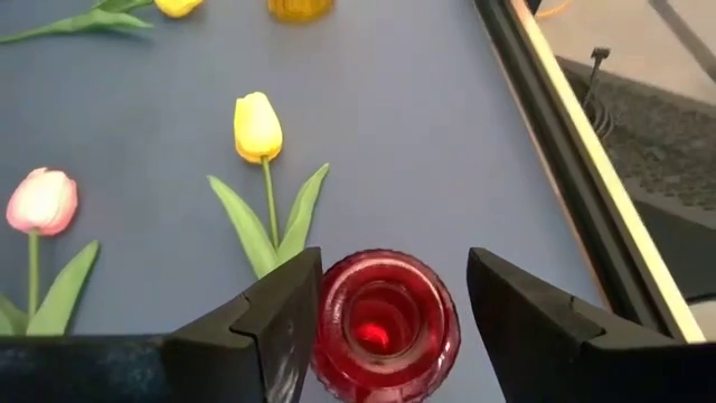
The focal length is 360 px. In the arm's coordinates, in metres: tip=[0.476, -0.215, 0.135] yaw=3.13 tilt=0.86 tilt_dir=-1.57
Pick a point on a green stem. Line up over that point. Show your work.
Green stem: pixel (34, 279)
Spot straight below the gripper: (396, 274)
Error right in the image ≈ -0.230 m
Error up in the image ≈ 0.033 m
Image right, in the arm's axes = (cos(yaw), sin(yaw)) = (cos(3.13), sin(3.13)) = (-1.000, 0.012)
Image up, in the arm's axes = (-sin(yaw), cos(yaw)) = (-0.012, -1.000)
Move = error right * image right + error up * image up = -0.230 * (-1.000, 0.012) + 0.033 * (-0.012, -1.000) = (0.230, -0.036) m
Goal = tip + move = (0.476, -0.215) + (0.230, -0.036) = (0.706, -0.251) m
Distance to move = sqrt(0.230^2 + (-0.036)^2) = 0.233 m
Lined up before the move (within 0.02 m)? 0.233 >= 0.02, so no
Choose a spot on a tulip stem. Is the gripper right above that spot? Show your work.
Tulip stem: pixel (264, 160)
Spot straight below the gripper: (396, 274)
Error right in the image ≈ -0.083 m
Error up in the image ≈ 0.114 m
Image right, in the arm's axes = (cos(yaw), sin(yaw)) = (cos(3.13), sin(3.13)) = (-1.000, 0.012)
Image up, in the arm's axes = (-sin(yaw), cos(yaw)) = (-0.012, -1.000)
Move = error right * image right + error up * image up = -0.083 * (-1.000, 0.012) + 0.114 * (-0.012, -1.000) = (0.082, -0.115) m
Goal = tip + move = (0.476, -0.215) + (0.082, -0.115) = (0.558, -0.330) m
Distance to move = sqrt(0.082^2 + (-0.115)^2) = 0.141 m
Lined up (within 0.02 m)? 0.141 >= 0.02, so no
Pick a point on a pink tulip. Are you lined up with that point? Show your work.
Pink tulip: pixel (43, 200)
Spot straight below the gripper: (396, 274)
Error right in the image ≈ -0.227 m
Error up in the image ≈ 0.079 m
Image right, in the arm's axes = (cos(yaw), sin(yaw)) = (cos(3.13), sin(3.13)) = (-1.000, 0.012)
Image up, in the arm's axes = (-sin(yaw), cos(yaw)) = (-0.012, -1.000)
Move = error right * image right + error up * image up = -0.227 * (-1.000, 0.012) + 0.079 * (-0.012, -1.000) = (0.226, -0.082) m
Goal = tip + move = (0.476, -0.215) + (0.226, -0.082) = (0.702, -0.297) m
Distance to move = sqrt(0.226^2 + (-0.082)^2) = 0.240 m
Lined up (within 0.02 m)? 0.240 >= 0.02, so no
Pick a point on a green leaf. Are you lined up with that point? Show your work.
Green leaf: pixel (50, 319)
Spot straight below the gripper: (396, 274)
Error right in the image ≈ -0.203 m
Error up in the image ≈ 0.006 m (as if seen from straight overhead; perspective puts the point's pixel below the landing spot)
Image right, in the arm's axes = (cos(yaw), sin(yaw)) = (cos(3.13), sin(3.13)) = (-1.000, 0.012)
Image up, in the arm's axes = (-sin(yaw), cos(yaw)) = (-0.012, -1.000)
Move = error right * image right + error up * image up = -0.203 * (-1.000, 0.012) + 0.006 * (-0.012, -1.000) = (0.203, -0.008) m
Goal = tip + move = (0.476, -0.215) + (0.203, -0.008) = (0.679, -0.223) m
Distance to move = sqrt(0.203^2 + (-0.008)^2) = 0.203 m
Lined up (within 0.02 m)? 0.203 >= 0.02, so no
